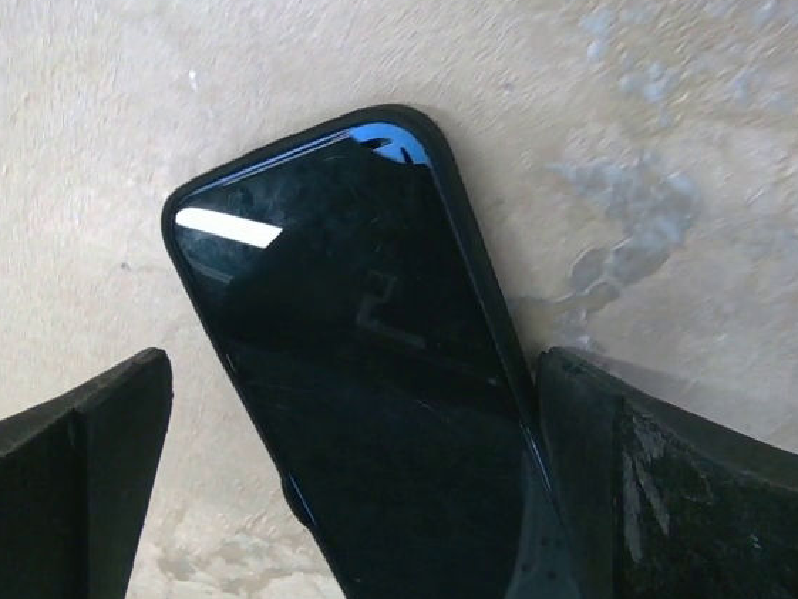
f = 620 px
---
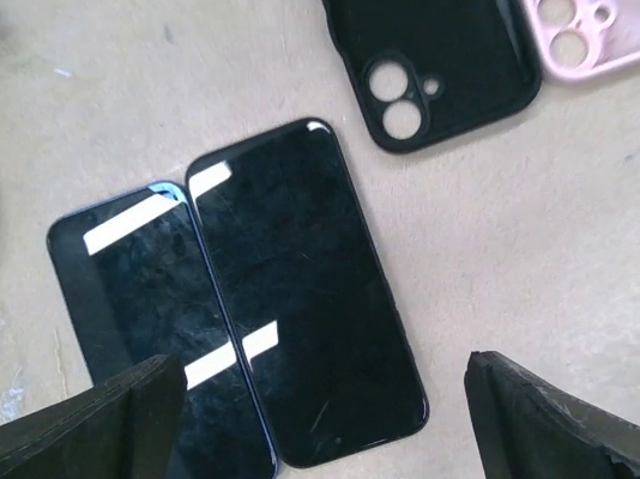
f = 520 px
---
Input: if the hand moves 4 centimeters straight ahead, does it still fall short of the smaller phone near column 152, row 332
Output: Yes
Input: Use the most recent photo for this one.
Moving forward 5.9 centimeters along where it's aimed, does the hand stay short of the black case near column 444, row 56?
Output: Yes
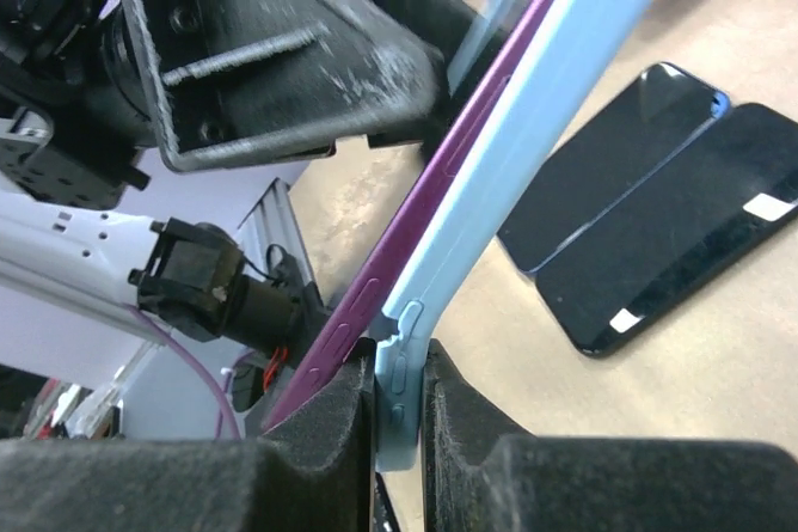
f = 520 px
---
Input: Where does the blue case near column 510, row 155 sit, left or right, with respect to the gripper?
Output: Right
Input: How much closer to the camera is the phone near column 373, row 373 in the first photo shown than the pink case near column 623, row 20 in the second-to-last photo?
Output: 7 centimeters
